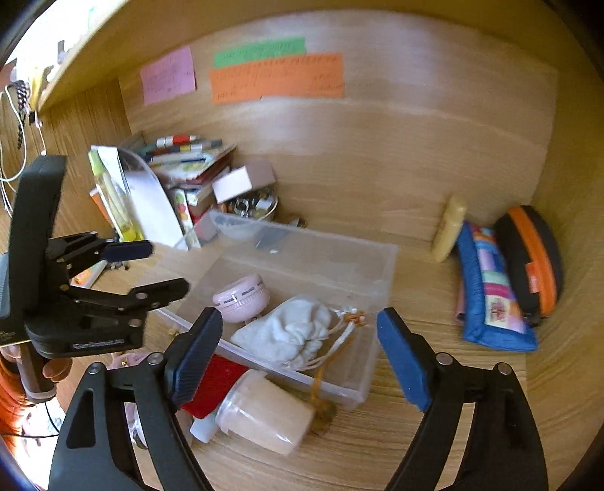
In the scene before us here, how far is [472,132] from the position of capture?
0.213 meters

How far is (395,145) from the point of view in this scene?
10.73 inches

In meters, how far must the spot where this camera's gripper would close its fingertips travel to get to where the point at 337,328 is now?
0.080

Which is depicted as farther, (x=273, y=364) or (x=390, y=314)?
(x=273, y=364)

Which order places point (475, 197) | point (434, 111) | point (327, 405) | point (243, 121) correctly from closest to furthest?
point (327, 405) → point (434, 111) → point (475, 197) → point (243, 121)

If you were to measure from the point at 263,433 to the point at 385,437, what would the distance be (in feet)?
0.391

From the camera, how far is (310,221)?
15.79 inches

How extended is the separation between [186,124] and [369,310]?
425 millimetres

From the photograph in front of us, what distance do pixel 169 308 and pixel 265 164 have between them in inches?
10.22

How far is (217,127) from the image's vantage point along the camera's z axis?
337mm

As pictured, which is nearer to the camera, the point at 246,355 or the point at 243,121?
the point at 246,355

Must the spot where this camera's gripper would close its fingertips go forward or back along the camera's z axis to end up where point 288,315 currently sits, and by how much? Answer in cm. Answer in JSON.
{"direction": "forward", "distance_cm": 7.2}

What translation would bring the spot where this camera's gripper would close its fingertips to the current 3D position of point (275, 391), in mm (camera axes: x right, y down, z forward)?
(-20, 76, 33)

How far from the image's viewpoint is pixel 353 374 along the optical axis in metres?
0.211

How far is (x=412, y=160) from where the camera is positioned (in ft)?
0.910

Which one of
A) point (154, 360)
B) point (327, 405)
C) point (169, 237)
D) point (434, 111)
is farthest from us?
point (169, 237)

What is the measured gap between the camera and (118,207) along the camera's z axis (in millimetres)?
325

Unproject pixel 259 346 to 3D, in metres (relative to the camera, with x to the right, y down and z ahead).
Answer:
(-0.033, 0.082, 0.186)

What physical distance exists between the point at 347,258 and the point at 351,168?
14.0 cm

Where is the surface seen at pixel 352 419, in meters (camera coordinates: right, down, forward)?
(0.052, 0.163, 0.178)

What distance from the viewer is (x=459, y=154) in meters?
0.241

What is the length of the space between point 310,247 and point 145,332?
0.829ft

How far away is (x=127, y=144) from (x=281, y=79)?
0.331 meters

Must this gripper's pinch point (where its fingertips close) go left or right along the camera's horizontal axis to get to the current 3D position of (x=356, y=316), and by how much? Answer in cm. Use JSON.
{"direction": "right", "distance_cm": 4.9}

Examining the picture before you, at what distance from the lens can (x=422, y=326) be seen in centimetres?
24.3

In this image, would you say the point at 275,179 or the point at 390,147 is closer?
the point at 390,147

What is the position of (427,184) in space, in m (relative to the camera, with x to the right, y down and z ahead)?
(0.187, -0.095, 0.291)
